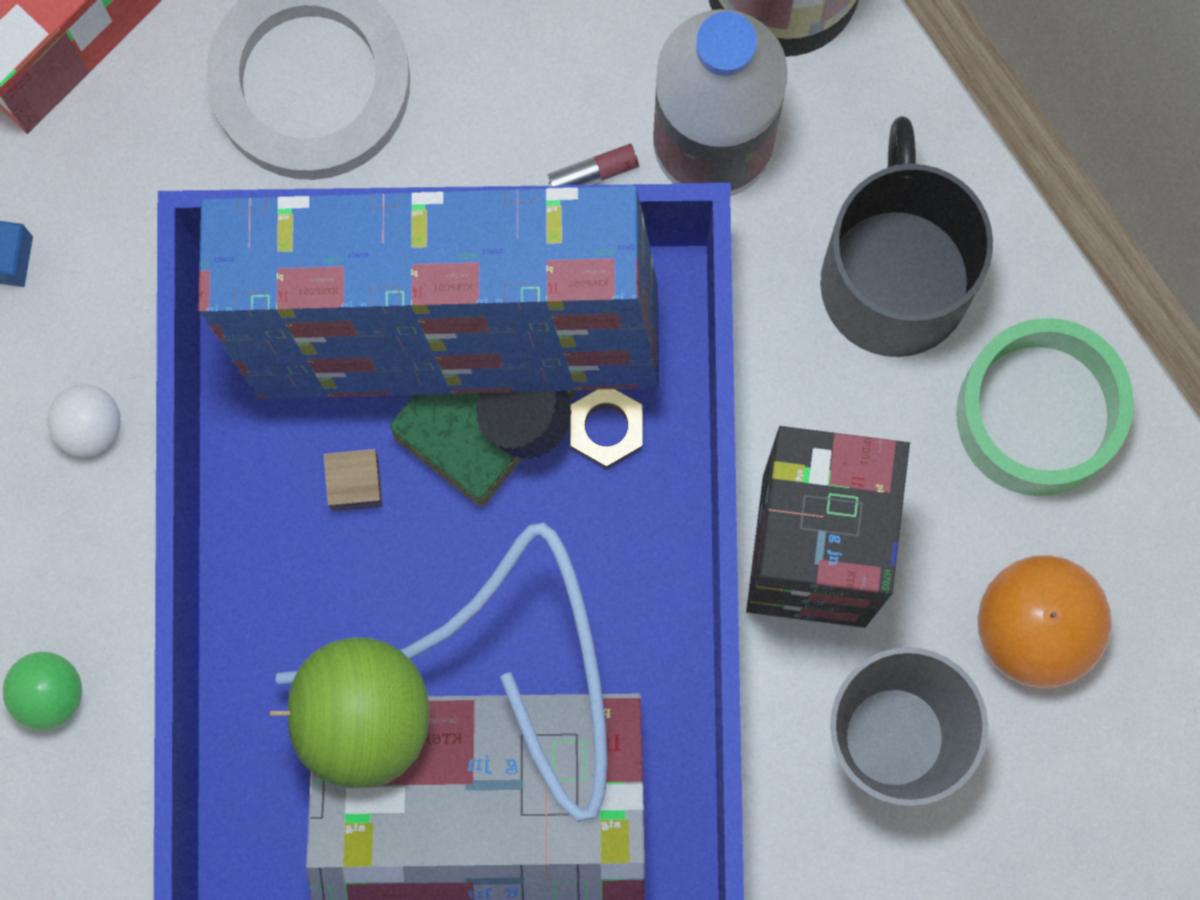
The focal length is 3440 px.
Q: With the gripper opened to 5 cm, will the roll of tape at (1085, 353) fit between the fingers?
A: no
Q: I need the width of the nut.
A: 4 cm
Q: How much distance separates the camera from the mug at (905, 254)?
A: 192 cm
Q: Can you tell how far the roll of tape at (1085, 353) is from the camera?
A: 189 cm
